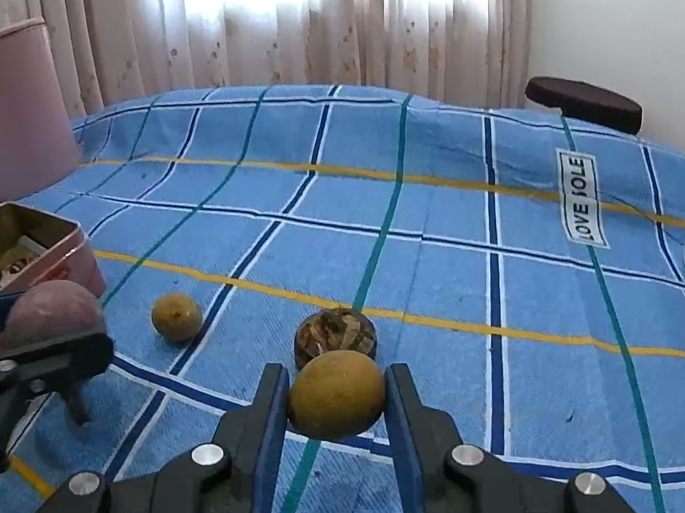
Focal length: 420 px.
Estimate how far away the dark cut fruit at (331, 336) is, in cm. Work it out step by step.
Actual size ≈ 3.7 cm
Endpoints: (294, 342), (375, 330)
Size in the image = √((375 − 294)² + (342 − 330)²) = 82 px
Distance from the camera = focal length × actual size / size in the image = 420 × 3.7 / 82 = 19.0 cm
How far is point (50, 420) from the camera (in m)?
0.162
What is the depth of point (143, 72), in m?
0.963
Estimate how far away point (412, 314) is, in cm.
21.8
